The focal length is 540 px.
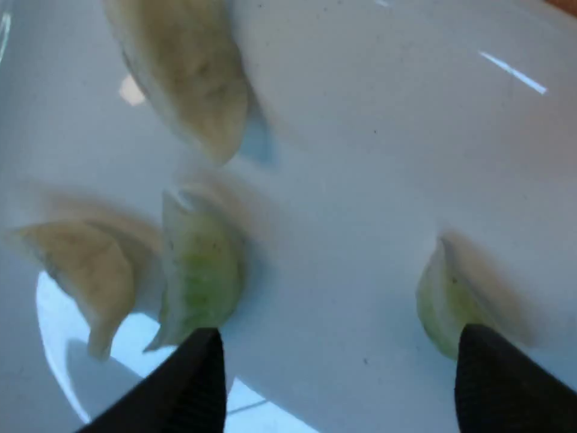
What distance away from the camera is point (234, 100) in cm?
16.6

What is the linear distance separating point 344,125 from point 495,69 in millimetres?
45

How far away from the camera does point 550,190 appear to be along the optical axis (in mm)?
154

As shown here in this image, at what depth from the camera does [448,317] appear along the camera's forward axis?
0.546 feet

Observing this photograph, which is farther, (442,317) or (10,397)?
(10,397)

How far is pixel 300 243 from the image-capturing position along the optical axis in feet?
0.58

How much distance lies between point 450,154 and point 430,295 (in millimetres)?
45

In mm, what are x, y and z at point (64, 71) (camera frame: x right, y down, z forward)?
(-69, -45, 175)

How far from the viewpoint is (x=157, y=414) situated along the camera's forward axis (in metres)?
0.08

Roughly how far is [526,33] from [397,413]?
4.93 inches

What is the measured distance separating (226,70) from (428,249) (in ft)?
0.27

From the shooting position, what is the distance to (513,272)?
6.42 inches

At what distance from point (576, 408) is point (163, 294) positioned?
0.417 feet

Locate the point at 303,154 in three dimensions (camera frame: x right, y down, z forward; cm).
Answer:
(0.5, -1.9, 16.8)

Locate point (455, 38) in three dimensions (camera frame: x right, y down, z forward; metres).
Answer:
(0.045, -0.048, 0.146)

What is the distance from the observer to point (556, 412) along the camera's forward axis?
0.08 m

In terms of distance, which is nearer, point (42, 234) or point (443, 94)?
point (443, 94)

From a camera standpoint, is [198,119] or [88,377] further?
[88,377]

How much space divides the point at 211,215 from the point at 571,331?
0.390 ft

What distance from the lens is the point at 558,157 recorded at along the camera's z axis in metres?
0.15

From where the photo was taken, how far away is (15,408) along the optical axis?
0.704 ft
